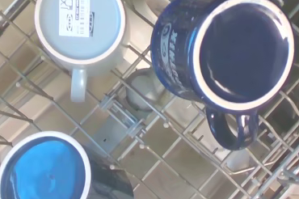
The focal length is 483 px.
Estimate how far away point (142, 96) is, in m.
0.481
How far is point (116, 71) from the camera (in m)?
0.506
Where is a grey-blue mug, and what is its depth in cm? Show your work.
Position in the image: (79, 19)
Opposite edges: (47, 51), (123, 9)
Size in the image = √((123 − 47)² + (51 − 9)²) = 87 px
True size ≈ 7.3 cm
Distance = focal length × true size / size in the image = 483 × 7.3 / 87 = 40.5 cm
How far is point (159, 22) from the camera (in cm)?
42.7
